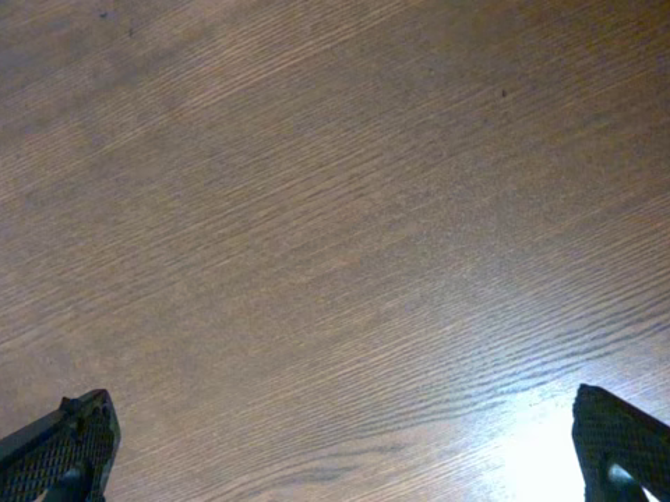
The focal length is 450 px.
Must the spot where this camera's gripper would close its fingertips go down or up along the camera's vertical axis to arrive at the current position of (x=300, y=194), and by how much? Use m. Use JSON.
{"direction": "up", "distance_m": 0.073}

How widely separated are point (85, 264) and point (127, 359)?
0.07 m

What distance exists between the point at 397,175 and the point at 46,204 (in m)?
0.25

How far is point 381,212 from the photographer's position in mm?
312

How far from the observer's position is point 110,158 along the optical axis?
317 mm

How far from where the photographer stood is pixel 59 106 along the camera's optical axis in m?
0.32

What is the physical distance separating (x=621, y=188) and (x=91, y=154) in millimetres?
369

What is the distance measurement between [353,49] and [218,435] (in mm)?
285

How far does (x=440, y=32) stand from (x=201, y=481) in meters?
0.35

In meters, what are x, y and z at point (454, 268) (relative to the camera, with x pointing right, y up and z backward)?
(0.082, -0.012, -0.310)

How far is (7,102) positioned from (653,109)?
1.482 ft

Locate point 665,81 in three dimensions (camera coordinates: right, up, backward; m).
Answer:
(0.225, 0.116, -0.306)

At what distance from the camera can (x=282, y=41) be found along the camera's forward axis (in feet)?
1.03

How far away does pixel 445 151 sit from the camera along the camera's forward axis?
0.31m

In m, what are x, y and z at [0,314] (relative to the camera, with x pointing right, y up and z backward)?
(-0.239, -0.045, -0.320)

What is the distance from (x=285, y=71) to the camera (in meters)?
0.31

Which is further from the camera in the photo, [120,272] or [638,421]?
[120,272]

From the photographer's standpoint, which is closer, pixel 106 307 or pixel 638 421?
pixel 638 421

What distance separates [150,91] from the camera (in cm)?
31.6

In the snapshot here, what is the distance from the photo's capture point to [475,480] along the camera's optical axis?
0.31 meters

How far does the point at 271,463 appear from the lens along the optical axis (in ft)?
1.03

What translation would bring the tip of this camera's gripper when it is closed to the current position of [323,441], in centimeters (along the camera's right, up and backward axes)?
(-0.8, -9.8, -21.9)

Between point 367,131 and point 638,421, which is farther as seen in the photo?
point 367,131

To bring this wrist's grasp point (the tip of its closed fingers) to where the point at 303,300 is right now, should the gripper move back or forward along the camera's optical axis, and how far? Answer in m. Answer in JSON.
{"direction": "forward", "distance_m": 0.218}

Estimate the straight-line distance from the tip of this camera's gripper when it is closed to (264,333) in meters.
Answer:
0.23
